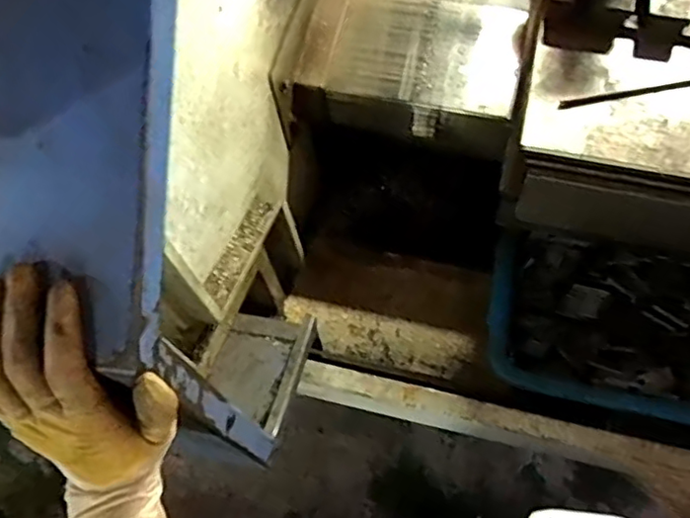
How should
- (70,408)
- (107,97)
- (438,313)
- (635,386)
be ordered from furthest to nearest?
(438,313), (635,386), (70,408), (107,97)

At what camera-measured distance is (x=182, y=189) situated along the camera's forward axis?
1.681 feet

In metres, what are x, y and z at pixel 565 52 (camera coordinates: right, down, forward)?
(0.199, -0.186, 0.555)

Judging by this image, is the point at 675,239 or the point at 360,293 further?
the point at 360,293

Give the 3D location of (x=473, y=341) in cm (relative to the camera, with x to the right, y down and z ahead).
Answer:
(16.7, 10.7, 80.1)

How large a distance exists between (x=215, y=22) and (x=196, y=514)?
1132 millimetres

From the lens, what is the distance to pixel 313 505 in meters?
1.380

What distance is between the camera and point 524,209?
1.861 ft

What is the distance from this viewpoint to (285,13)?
656 mm

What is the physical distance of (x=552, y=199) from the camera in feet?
1.767

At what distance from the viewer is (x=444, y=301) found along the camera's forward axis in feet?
2.802

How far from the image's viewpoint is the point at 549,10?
0.558 m

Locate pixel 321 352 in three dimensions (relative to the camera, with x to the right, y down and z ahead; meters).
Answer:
(-0.029, 0.115, 0.767)

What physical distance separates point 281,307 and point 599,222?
1.407 feet

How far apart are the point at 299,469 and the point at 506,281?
0.887m

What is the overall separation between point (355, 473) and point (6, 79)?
126.8 centimetres

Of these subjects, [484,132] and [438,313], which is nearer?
[484,132]

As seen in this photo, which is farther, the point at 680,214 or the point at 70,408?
the point at 680,214

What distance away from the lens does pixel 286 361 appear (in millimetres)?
662

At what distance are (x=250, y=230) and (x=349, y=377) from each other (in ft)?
0.634

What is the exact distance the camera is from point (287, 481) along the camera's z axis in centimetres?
139.2

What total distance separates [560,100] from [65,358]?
0.439 metres

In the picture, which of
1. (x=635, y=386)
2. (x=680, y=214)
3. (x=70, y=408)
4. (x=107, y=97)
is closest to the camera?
(x=107, y=97)
